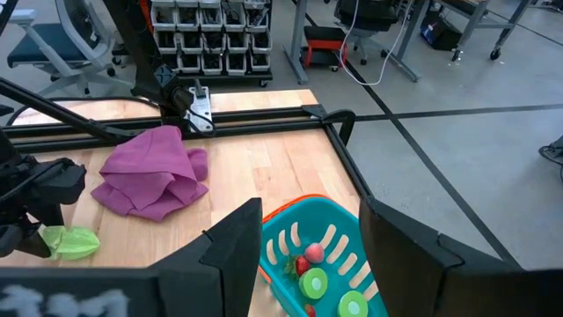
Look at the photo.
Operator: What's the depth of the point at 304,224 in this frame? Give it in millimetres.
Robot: approx. 485 mm
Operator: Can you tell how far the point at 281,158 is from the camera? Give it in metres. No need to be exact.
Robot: approx. 0.65 m
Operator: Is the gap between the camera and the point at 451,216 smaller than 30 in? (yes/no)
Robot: no
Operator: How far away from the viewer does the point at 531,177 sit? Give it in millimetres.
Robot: approx. 2014 mm
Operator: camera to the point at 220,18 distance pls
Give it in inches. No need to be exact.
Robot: approx. 79 in
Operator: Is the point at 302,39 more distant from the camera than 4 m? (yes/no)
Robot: no
